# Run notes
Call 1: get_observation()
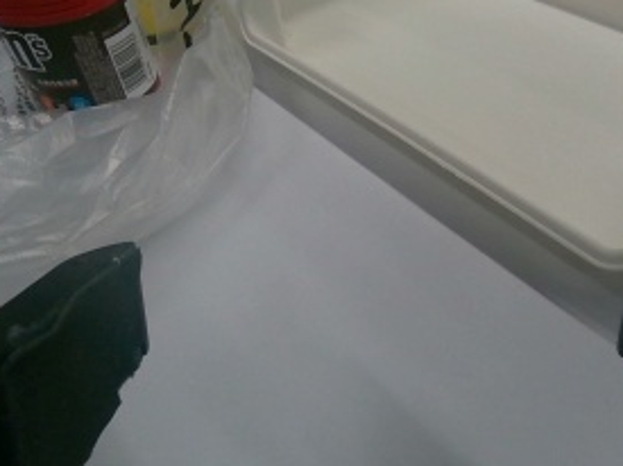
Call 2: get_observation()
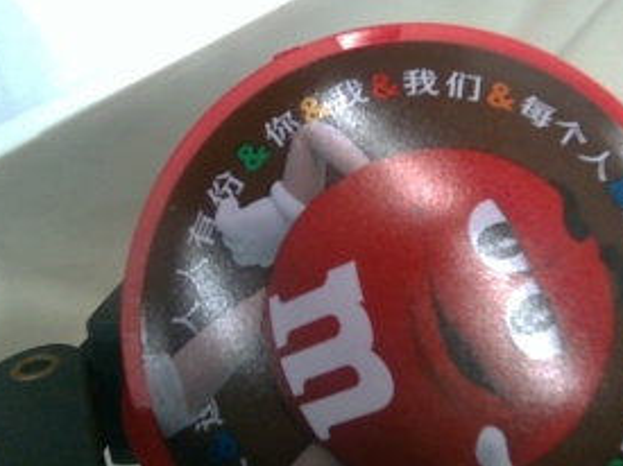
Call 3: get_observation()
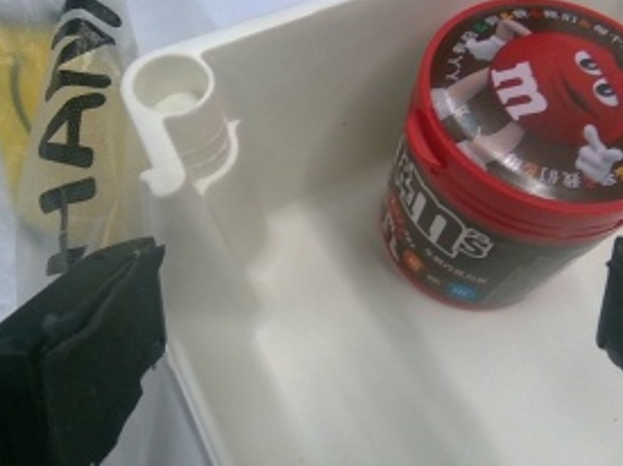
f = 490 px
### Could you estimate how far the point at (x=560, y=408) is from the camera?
152 mm

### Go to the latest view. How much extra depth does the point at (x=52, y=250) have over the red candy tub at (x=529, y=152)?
42 mm

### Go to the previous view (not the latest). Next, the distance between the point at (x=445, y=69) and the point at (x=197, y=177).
34 mm

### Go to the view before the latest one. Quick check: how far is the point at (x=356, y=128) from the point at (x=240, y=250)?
21 mm

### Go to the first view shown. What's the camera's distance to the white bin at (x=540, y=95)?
259 mm

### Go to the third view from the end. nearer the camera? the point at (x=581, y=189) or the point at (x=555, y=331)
the point at (x=555, y=331)

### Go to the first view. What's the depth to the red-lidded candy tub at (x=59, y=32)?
221 mm

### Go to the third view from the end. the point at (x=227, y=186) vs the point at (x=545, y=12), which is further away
the point at (x=545, y=12)

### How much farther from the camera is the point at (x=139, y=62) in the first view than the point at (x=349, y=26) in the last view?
132 mm

